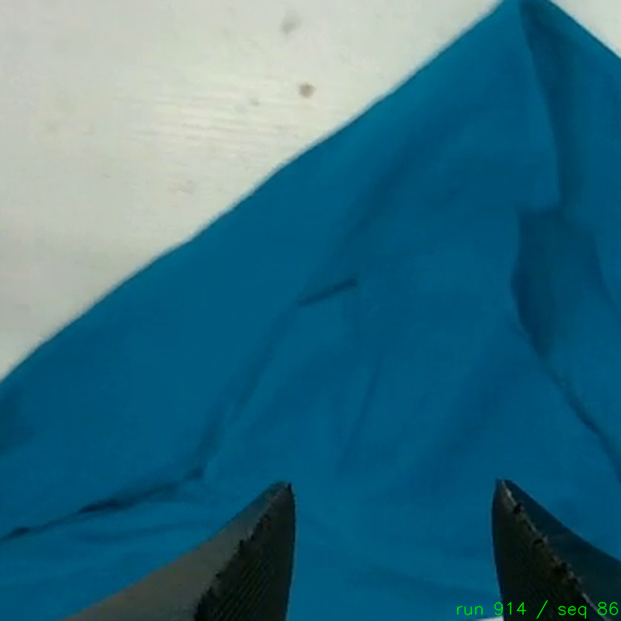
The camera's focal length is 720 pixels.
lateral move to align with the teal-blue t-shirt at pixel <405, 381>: right by 0.3 cm
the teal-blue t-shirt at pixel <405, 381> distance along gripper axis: 13.2 cm
